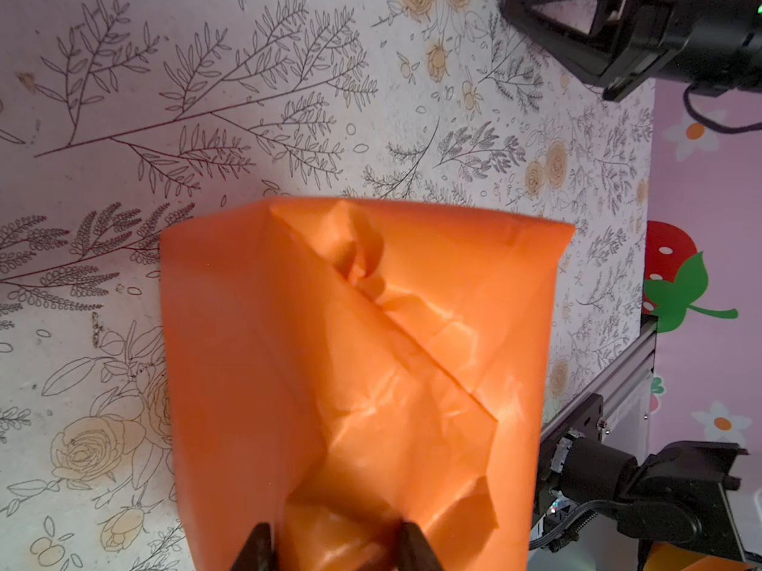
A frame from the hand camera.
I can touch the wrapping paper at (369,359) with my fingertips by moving 1 cm right, 5 cm up and 0 cm forward.
